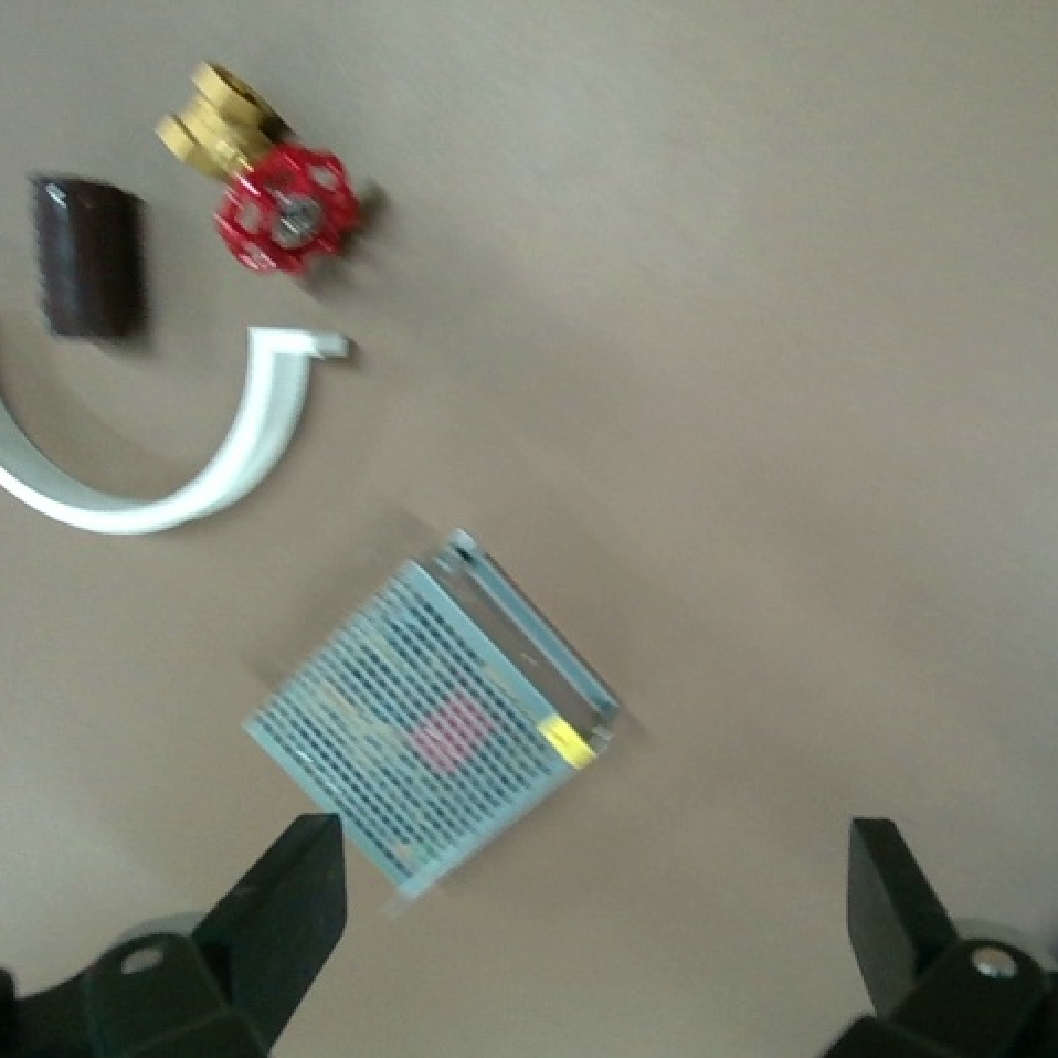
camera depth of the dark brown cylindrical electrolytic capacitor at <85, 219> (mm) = 329
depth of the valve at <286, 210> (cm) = 29.9
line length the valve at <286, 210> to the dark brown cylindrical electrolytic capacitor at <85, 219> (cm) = 9.7
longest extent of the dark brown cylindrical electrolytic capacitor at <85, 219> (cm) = 5.9
